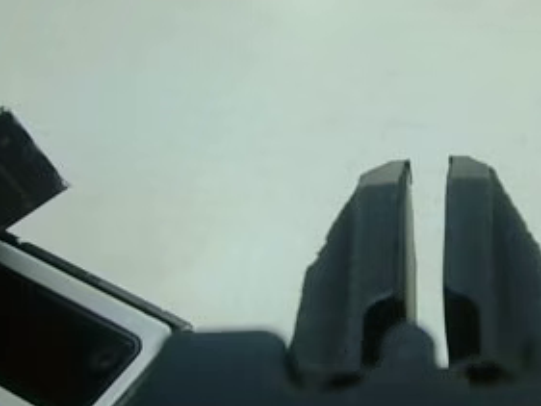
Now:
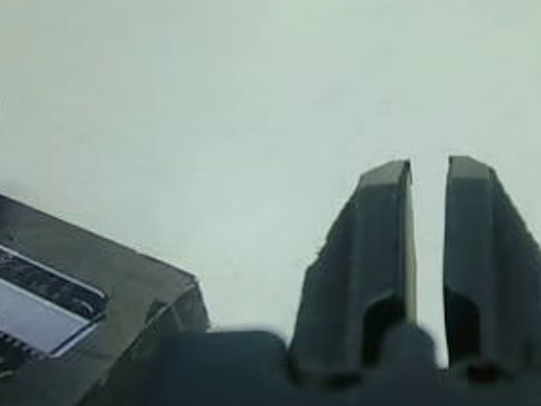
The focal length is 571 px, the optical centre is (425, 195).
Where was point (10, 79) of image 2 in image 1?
[16, 97]
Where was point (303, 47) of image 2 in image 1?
[306, 66]
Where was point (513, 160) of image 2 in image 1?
[513, 182]
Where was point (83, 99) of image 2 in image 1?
[88, 117]
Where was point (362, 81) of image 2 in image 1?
[365, 101]
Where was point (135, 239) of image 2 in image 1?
[136, 260]
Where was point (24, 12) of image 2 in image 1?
[31, 29]
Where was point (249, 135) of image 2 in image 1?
[251, 155]
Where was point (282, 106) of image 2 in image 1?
[284, 126]
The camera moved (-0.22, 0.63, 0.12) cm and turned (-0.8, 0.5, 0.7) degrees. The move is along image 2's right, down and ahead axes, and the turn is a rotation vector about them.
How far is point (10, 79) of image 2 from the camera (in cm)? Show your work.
In image 1: (16, 97)
Lens distortion: small
Without the rotation = (16, 97) rotated by (0.8, -0.5, -0.7) degrees = (6, 93)
Disparity in y = 93 - 79 = 14 px
Pixels from centre = 93 - 195 = -102 px
Depth = (focal length × move down - pixels from centre × move ahead) / disparity = (571 × 0.63 - (-102) × 0.12) / 14 = (359.73 - (-12.24)) / 14 = 371.97 / 14 = 26.6 cm
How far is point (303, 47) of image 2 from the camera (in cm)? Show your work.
In image 1: (306, 66)
Lens distortion: small
Without the rotation = (306, 66) rotated by (0.8, -0.5, -0.7) degrees = (299, 59)
Disparity in y = 59 - 47 = 12 px
Pixels from centre = 59 - 195 = -136 px
Depth = (focal length × move down - pixels from centre × move ahead) / disparity = (571 × 0.63 - (-136) × 0.12) / 12 = (359.73 - (-16.32)) / 12 = 376.05 / 12 = 31.3 cm
